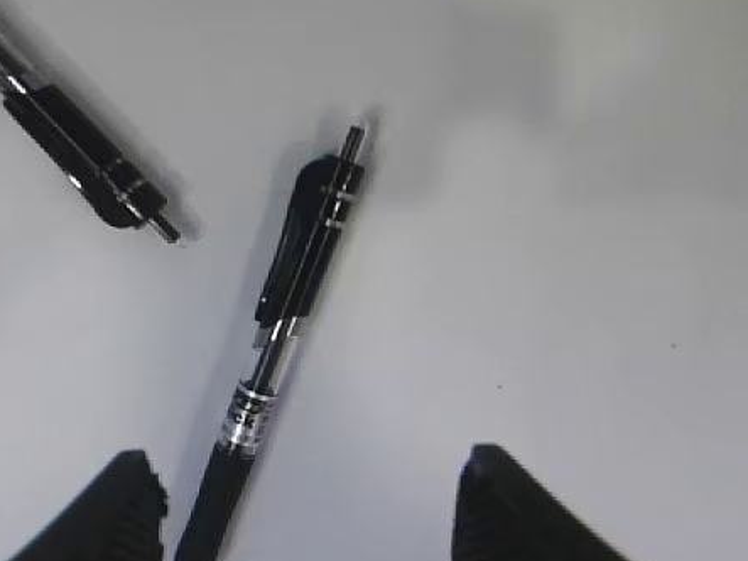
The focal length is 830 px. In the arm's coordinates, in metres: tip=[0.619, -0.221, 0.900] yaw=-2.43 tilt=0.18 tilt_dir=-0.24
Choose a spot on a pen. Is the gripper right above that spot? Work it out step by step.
Pen: at (326, 186)
Going straight down, the gripper lands at: (335, 280)
Offset right in the image ≈ -0.002 m
Offset up in the image ≈ 0.027 m
Image right, in the arm's axes = (cos(yaw), sin(yaw)) = (cos(-2.43), sin(-2.43)) = (-0.757, -0.653)
Image up, in the arm's axes = (-sin(yaw), cos(yaw)) = (0.653, -0.757)
Move = offset right · image right + offset up · image up = -0.002 · (-0.757, -0.653) + 0.027 · (0.653, -0.757) = (0.019, -0.019) m
New position = tip + move = (0.619, -0.221) + (0.019, -0.019) = (0.638, -0.240) m
Length of the move = √(0.019² + (-0.019)²) = 0.027 m
Lined up (within 0.02 m)? 0.027 ≥ 0.02, so no
